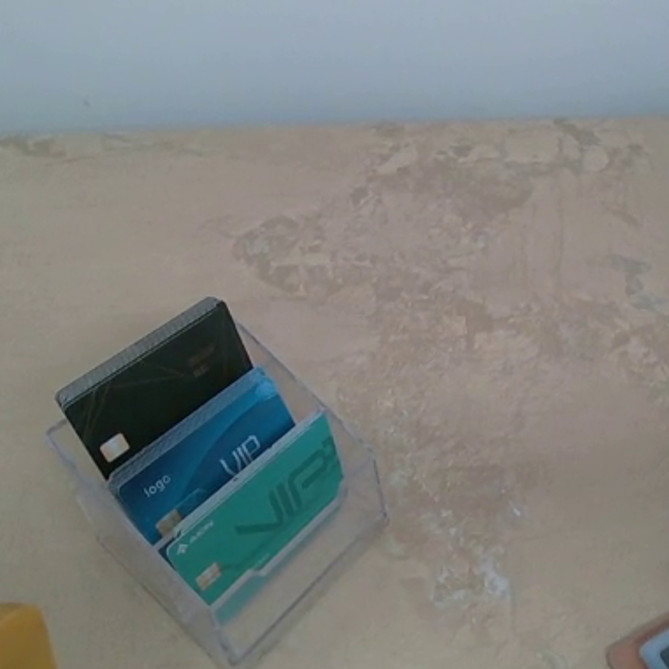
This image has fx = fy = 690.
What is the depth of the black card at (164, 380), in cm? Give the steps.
True span ≈ 8.6 cm
Opposite edges: (77, 437), (238, 334)
Span in the image = √((238 − 77)² + (437 − 334)²) = 191 px
Distance = focal length × true span / span in the image = 690 × 8.6 / 191 = 31.1 cm
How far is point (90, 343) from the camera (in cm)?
39.3
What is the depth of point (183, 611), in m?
0.288
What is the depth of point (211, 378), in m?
0.323
